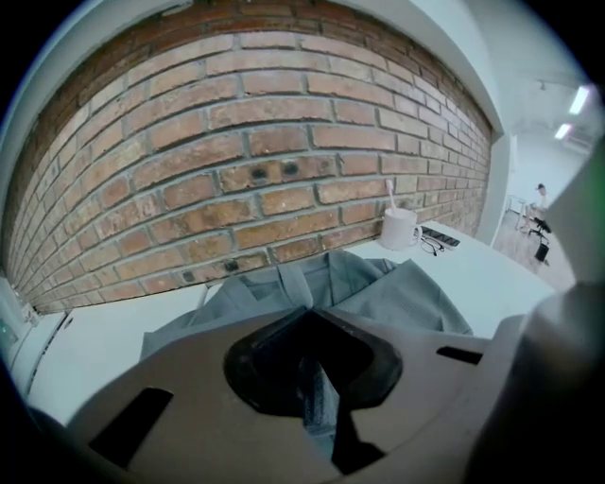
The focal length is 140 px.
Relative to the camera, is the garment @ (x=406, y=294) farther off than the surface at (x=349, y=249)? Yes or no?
No.
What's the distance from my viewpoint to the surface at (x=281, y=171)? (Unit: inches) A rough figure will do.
10 in.
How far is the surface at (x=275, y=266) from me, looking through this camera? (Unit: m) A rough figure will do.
0.33 m.
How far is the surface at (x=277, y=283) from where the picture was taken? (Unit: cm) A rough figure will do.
28 cm.
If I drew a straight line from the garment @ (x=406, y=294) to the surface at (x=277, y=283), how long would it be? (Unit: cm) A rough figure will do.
23 cm.
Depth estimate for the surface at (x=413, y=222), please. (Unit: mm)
297 mm.
